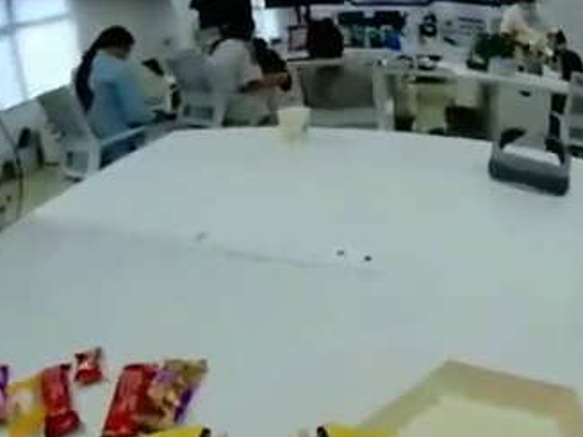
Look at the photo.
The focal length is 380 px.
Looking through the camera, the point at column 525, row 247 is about 43.6 cm away.
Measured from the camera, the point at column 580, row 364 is 25.7 cm away.
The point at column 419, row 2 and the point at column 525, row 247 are 599.7 cm apart.
